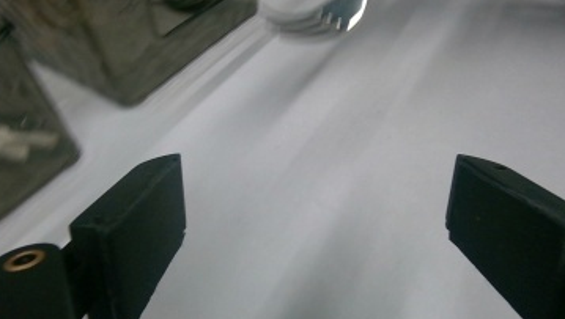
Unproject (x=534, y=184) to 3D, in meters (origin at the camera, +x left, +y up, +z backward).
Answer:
(-0.058, -0.006, -0.078)

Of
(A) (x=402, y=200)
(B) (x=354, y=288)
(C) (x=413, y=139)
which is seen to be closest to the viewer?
(B) (x=354, y=288)

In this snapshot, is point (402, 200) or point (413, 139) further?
point (413, 139)

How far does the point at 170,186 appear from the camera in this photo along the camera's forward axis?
0.09 metres

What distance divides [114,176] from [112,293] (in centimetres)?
13.1

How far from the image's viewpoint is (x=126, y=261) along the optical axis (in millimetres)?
68

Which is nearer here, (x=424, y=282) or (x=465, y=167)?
(x=465, y=167)

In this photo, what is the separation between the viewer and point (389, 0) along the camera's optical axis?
1.030 ft

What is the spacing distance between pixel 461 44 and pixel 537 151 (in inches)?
4.42

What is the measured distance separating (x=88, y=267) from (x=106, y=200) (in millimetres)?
14

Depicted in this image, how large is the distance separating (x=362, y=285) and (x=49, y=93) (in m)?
0.22

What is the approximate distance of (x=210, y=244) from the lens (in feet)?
0.53

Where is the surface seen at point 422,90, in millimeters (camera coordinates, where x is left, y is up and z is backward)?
(-98, 49, -237)

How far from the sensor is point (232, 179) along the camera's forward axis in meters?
0.18

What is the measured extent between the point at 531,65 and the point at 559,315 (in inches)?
10.26

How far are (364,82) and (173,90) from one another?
13.1 centimetres

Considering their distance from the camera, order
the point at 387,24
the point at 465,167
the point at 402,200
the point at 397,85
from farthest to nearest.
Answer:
the point at 387,24 > the point at 397,85 > the point at 402,200 > the point at 465,167

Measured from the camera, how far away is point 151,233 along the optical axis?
0.260 ft

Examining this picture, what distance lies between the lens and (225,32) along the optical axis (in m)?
0.26

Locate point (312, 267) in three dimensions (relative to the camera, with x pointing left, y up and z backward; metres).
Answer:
(-0.014, -0.050, -0.158)

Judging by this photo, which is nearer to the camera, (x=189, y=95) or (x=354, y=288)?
(x=354, y=288)

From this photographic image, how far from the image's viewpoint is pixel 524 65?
0.855ft

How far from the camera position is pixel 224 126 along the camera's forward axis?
208 mm
